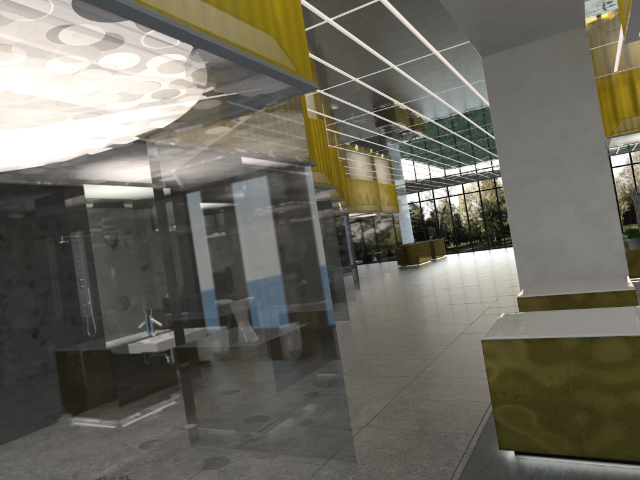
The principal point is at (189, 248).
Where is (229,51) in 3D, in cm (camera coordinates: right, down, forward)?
(31, -156, 423)

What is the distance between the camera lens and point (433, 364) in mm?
8999

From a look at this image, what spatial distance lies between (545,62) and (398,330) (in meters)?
6.32

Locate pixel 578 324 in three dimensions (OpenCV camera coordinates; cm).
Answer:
(365, 72, 502)

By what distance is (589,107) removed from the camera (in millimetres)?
9252

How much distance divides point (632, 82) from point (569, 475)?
1528cm

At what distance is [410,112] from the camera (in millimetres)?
16317

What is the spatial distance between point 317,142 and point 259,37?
10806mm

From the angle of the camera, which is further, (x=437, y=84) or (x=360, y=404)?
(x=437, y=84)

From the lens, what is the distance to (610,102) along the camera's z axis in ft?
49.8

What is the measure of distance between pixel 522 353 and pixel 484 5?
5.50 m

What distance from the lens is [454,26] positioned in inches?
388

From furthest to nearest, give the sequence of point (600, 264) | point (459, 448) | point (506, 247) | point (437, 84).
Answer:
point (506, 247) → point (437, 84) → point (600, 264) → point (459, 448)

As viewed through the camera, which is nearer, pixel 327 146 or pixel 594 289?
pixel 594 289

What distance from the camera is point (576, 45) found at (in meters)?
9.30

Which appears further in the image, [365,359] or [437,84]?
[437,84]

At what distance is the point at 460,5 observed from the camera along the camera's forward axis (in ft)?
25.1

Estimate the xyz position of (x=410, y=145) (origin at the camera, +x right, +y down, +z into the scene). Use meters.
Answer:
(9.22, -4.31, 22.34)

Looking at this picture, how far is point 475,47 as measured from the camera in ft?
31.4

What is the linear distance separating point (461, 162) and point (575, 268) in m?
23.4

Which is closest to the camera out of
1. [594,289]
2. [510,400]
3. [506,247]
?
[510,400]

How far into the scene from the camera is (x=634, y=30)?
600 cm

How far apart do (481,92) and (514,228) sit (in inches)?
268
